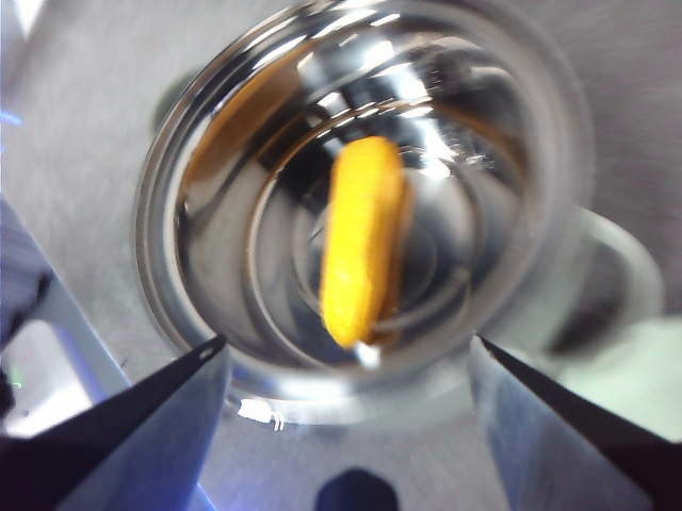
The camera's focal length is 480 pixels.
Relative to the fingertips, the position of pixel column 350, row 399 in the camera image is lower.
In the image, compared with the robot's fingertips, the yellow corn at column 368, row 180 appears higher.
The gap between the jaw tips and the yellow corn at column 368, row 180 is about 169 mm.
